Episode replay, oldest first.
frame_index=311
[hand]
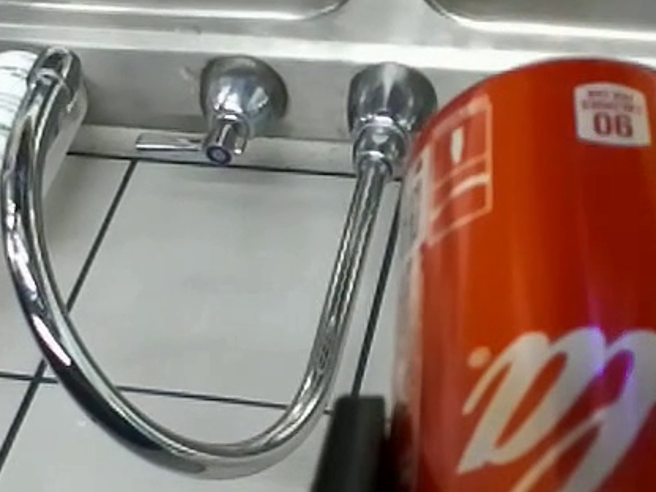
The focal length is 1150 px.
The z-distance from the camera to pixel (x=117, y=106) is 817 mm.
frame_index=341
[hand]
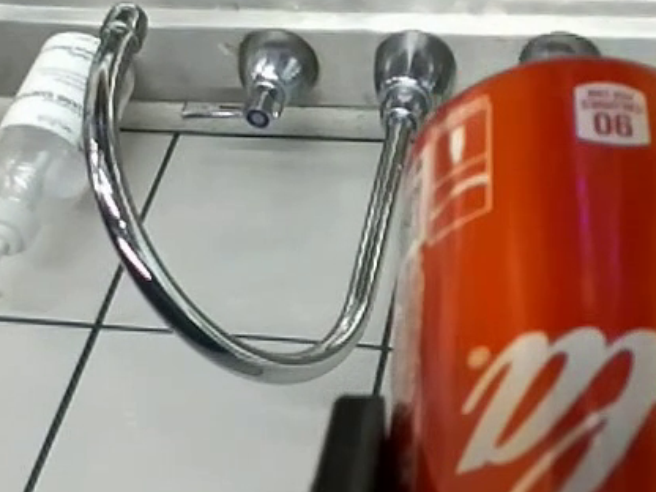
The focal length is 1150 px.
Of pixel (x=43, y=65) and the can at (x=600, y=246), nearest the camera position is the can at (x=600, y=246).
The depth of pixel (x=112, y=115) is 570 mm.
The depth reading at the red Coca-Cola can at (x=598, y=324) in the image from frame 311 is 140 mm.
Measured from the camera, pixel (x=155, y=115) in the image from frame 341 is 923 mm away.
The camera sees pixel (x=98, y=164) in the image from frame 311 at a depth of 862 mm.
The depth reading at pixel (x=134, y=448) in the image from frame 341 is 720 mm.
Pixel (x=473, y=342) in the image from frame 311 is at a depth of 146 mm.
